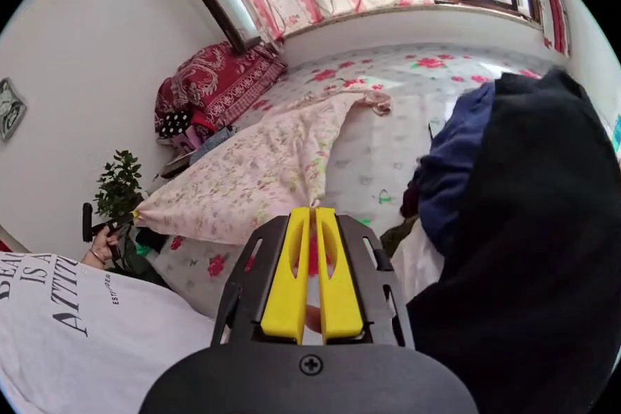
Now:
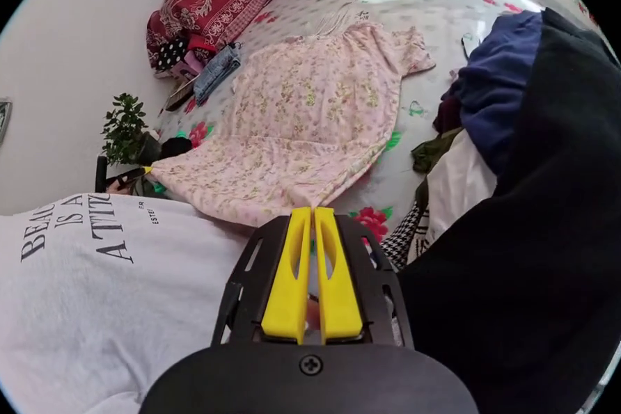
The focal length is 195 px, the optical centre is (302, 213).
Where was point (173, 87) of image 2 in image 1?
[171, 156]
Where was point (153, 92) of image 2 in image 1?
[152, 156]
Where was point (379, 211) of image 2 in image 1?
hidden
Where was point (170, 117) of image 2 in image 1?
[163, 184]
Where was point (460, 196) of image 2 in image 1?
[412, 279]
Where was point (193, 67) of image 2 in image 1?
[192, 141]
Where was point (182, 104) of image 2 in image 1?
[176, 174]
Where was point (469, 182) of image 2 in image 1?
[420, 266]
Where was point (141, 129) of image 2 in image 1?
[134, 189]
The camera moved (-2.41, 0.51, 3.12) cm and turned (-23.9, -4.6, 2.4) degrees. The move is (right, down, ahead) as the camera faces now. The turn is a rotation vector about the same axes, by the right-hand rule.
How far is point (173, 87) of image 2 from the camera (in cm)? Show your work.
In image 1: (171, 156)
Lens distortion: too large to triangulate
Estimated depth: about 124.4 cm
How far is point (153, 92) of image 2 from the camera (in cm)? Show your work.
In image 1: (152, 156)
Lens distortion: too large to triangulate
Estimated depth: about 113.3 cm
